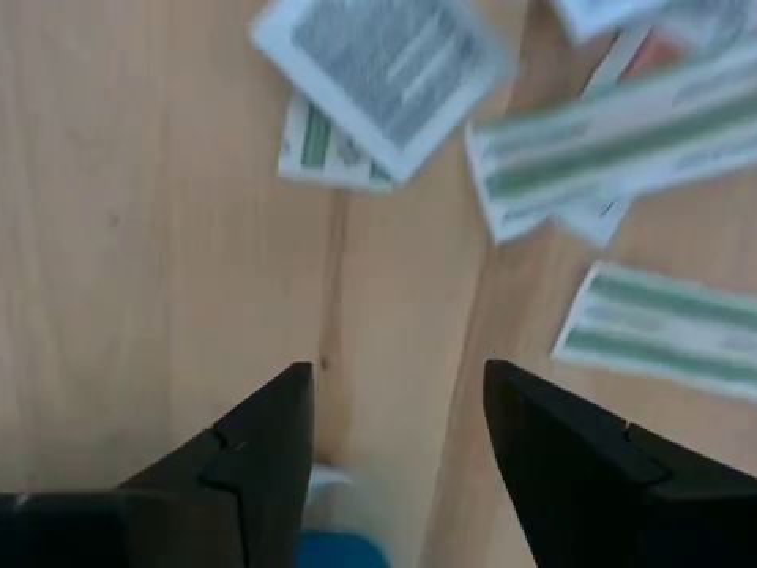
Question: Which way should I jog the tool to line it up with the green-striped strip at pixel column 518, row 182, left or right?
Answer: Right, I think.

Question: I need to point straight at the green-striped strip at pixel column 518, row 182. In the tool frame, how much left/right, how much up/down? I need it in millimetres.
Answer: Go 39 mm right and 34 mm up.

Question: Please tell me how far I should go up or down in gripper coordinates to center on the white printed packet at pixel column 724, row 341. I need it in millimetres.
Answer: You'd move 20 mm down.

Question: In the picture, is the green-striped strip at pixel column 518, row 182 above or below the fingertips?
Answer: In the picture, the green-striped strip at pixel column 518, row 182 is above the fingertips.

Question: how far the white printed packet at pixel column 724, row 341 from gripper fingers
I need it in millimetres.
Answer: Looks like 134 mm.

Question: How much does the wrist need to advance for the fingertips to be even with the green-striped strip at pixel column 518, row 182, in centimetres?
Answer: Roughly 5.4 cm.

